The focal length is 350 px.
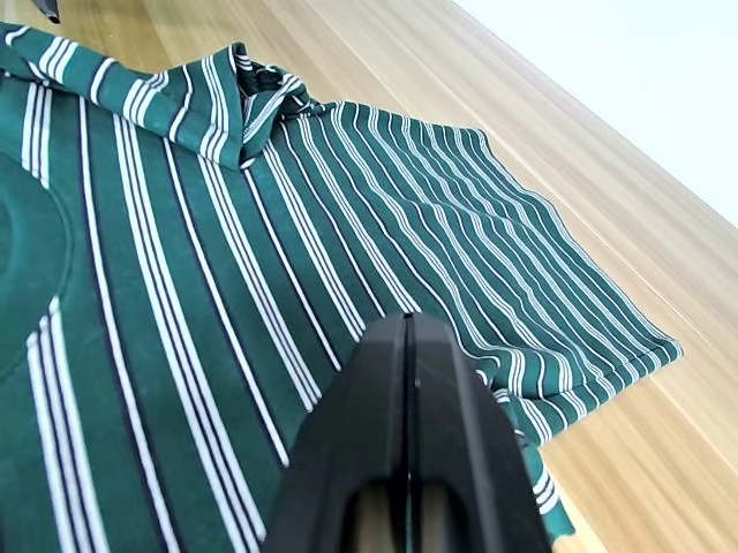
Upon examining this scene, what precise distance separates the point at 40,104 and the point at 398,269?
215mm

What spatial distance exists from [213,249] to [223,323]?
1.69 inches

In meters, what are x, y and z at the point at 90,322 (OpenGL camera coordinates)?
(-0.119, -0.010, -0.145)

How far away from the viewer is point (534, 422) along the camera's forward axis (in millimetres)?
189

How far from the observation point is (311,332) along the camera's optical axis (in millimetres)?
173

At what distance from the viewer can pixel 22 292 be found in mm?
140

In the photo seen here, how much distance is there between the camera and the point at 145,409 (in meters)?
0.135

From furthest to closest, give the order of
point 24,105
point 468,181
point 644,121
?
point 644,121 > point 468,181 > point 24,105

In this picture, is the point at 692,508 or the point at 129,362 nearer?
the point at 129,362

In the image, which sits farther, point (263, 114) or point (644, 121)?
point (644, 121)

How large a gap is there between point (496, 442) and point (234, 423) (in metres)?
0.116

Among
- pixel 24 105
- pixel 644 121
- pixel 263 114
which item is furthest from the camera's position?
pixel 644 121

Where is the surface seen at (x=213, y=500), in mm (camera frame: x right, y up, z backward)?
(-59, -73, -126)

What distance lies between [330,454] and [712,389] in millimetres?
359

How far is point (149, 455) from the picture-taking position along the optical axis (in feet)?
0.416

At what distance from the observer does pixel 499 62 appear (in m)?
0.585

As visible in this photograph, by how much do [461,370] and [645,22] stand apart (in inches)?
28.44

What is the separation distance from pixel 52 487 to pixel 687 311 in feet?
1.548

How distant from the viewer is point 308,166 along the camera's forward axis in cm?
25.0

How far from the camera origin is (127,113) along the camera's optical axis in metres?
0.200

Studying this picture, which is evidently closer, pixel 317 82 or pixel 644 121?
pixel 317 82

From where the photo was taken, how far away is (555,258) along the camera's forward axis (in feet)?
1.009

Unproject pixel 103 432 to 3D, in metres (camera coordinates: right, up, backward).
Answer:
(-0.099, -0.049, -0.126)
